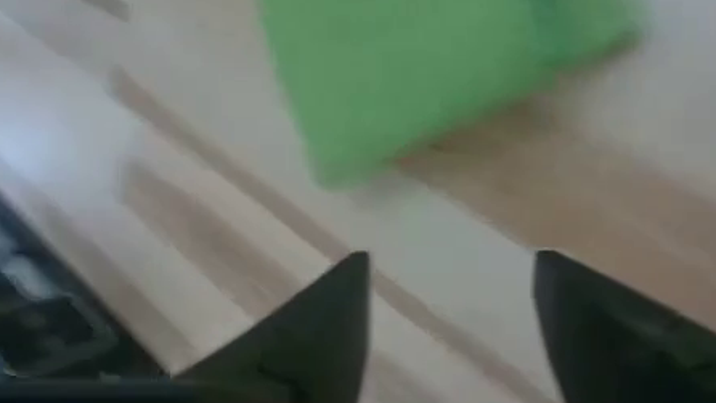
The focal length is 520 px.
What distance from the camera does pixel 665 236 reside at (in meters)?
0.133

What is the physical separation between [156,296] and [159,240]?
0.027 meters

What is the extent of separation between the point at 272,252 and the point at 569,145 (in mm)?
120

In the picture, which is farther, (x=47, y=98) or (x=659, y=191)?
(x=47, y=98)

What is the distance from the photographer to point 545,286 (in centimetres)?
10.0

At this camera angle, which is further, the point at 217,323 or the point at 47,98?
the point at 47,98

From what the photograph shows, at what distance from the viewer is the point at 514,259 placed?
6.18 inches

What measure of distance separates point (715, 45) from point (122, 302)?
0.264 metres

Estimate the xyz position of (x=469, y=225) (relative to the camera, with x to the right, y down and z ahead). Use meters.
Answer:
(0.036, 0.008, 0.164)

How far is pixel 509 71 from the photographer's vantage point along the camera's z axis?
0.151m

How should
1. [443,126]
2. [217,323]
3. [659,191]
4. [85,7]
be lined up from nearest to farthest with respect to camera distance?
[659,191]
[443,126]
[217,323]
[85,7]

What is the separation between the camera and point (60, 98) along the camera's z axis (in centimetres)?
28.3

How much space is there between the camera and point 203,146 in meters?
0.227

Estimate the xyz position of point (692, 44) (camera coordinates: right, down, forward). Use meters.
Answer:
(0.086, -0.041, 0.126)

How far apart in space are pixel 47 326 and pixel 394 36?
0.657 feet

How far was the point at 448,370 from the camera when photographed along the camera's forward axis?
0.173m

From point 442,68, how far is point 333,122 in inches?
1.74

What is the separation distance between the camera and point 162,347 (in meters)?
0.251

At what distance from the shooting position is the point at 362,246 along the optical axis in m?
0.187

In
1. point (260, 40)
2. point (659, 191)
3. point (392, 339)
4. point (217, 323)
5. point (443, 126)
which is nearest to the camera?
point (659, 191)

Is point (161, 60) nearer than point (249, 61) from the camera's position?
No

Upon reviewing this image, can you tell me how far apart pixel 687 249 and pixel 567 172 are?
3.7 cm

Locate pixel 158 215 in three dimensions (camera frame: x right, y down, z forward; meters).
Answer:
(-0.090, 0.006, 0.246)
